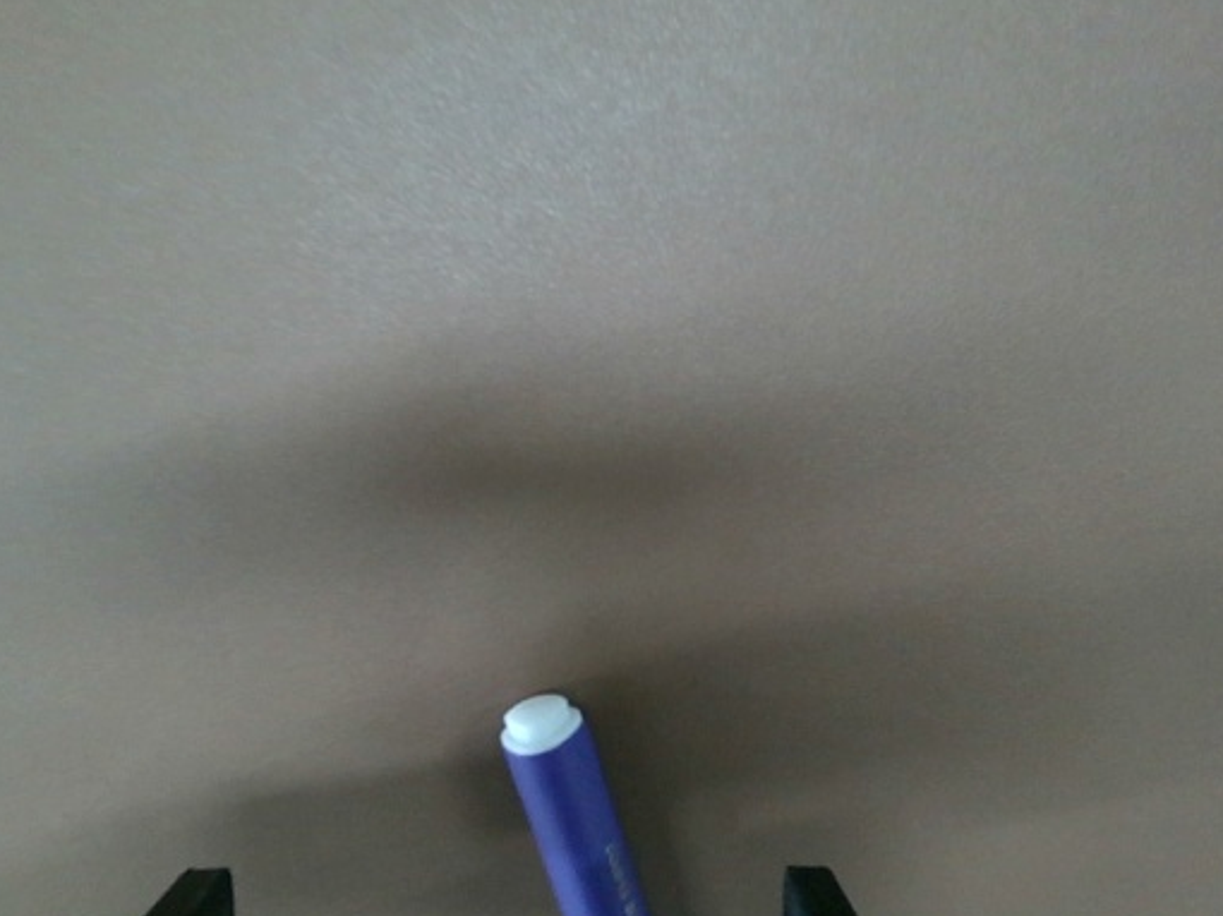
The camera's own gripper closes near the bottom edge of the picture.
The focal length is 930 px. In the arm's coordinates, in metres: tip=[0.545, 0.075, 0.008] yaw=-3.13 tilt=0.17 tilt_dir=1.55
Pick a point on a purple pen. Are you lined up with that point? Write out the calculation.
Purple pen: pixel (607, 914)
Going straight down, the gripper lands at: (515, 835)
Error right in the picture: about 0.018 m
Error up in the picture: about -0.009 m
Picture right, in the arm's axes = (cos(yaw), sin(yaw)) = (cos(-3.13), sin(-3.13)) = (-1.000, -0.012)
Picture up, in the arm's axes = (-sin(yaw), cos(yaw)) = (0.012, -1.000)
Move = error right * picture right + error up * picture up = 0.018 * (-1.000, -0.012) + (-0.009) * (0.012, -1.000) = (-0.018, 0.009) m
Goal = tip + move = (0.545, 0.075) + (-0.018, 0.009) = (0.527, 0.084) m
Length of the move = sqrt((-0.018)^2 + 0.009^2) = 0.02012 m
Lined up (within 0.02 m)? 0.02012 >= 0.02, so no
